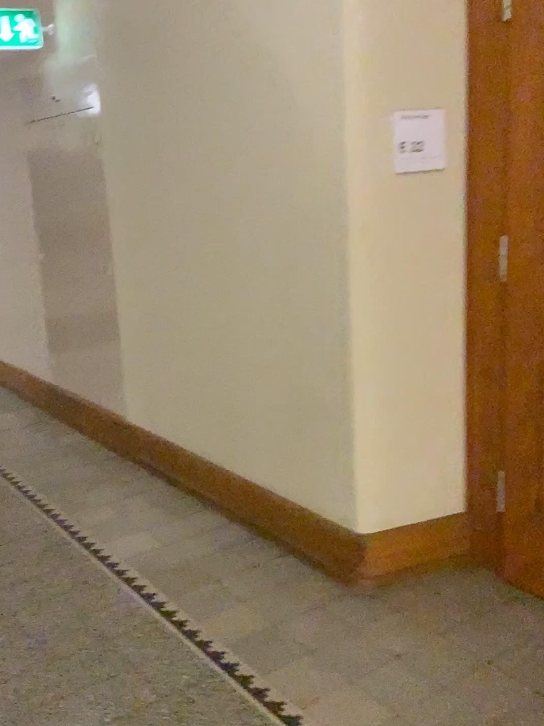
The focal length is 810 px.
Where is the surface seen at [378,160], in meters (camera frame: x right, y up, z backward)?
(0.36, 0.69, -2.74)

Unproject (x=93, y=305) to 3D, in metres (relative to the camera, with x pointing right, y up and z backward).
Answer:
(-1.08, 0.35, -4.82)

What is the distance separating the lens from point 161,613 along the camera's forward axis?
2923 mm

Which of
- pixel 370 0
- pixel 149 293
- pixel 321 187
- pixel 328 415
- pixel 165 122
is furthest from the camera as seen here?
pixel 149 293

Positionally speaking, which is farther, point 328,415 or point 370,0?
point 328,415

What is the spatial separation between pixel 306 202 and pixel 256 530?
1.47m

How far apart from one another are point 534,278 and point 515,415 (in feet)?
1.68

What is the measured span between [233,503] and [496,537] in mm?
1191

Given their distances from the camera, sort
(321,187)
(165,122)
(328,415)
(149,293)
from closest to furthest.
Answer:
1. (321,187)
2. (328,415)
3. (165,122)
4. (149,293)

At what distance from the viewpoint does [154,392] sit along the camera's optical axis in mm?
4339

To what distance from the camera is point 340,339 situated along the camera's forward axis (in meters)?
2.95

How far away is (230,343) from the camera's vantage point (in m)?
3.61

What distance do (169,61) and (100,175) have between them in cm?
101

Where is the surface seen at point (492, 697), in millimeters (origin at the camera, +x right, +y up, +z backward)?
(642, -974, -2401)

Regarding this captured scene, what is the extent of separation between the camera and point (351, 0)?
262cm

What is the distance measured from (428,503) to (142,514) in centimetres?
140

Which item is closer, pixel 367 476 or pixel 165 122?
pixel 367 476

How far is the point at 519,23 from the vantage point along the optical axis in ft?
8.64

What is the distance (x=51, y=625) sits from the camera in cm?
288

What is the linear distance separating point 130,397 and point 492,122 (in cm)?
259

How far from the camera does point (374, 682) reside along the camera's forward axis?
2.50 meters

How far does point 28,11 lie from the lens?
4.74 meters

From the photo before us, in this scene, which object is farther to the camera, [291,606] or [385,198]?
[291,606]
